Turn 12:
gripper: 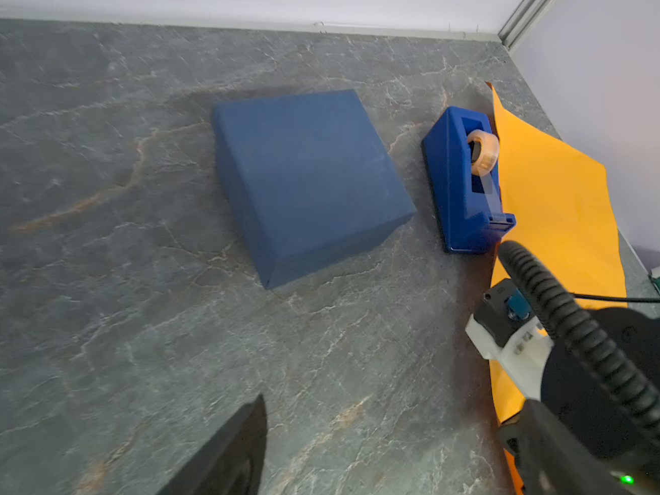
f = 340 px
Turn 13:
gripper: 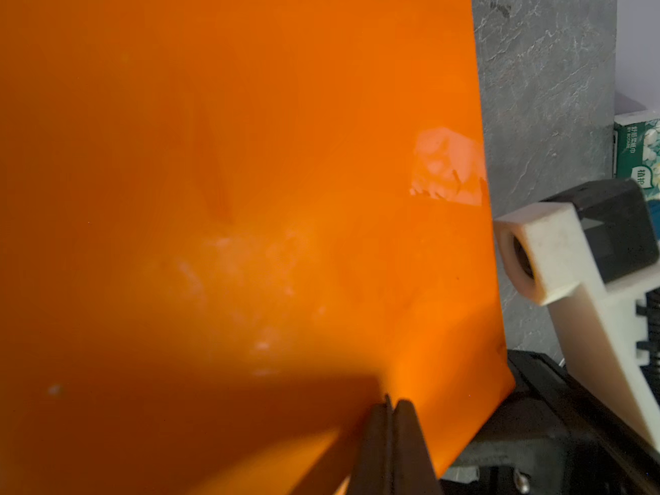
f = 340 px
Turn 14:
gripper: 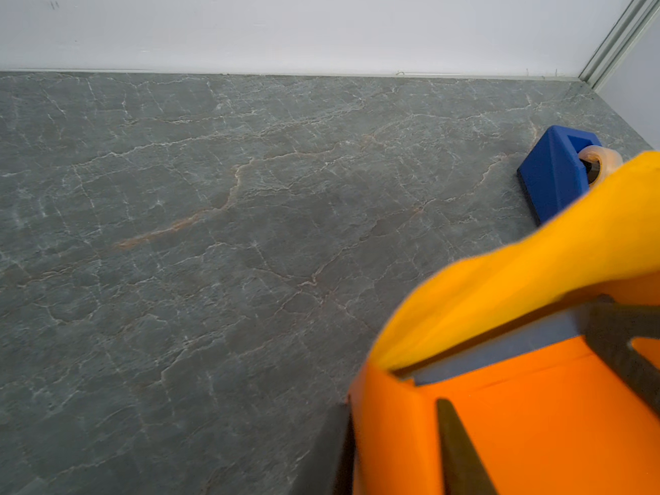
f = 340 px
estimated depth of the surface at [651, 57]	486 millimetres
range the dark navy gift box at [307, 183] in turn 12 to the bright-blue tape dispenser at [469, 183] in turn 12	187 millimetres
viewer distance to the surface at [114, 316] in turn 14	239 millimetres
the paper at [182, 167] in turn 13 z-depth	61 millimetres
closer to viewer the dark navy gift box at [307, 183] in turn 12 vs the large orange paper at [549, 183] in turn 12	The dark navy gift box
